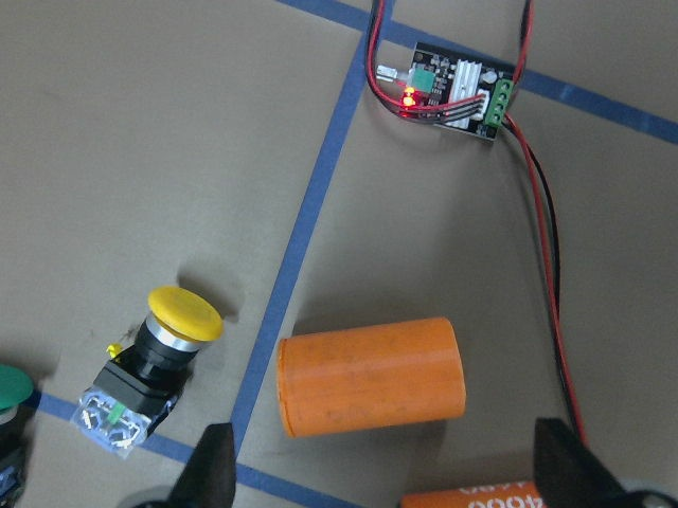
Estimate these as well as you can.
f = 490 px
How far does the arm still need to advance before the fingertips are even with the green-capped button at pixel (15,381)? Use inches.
3.2 in.

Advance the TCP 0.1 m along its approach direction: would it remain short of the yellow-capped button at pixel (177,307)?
No.

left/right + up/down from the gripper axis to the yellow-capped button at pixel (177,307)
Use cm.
8.9 cm left, then 2.6 cm up.

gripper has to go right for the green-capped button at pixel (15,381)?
No.

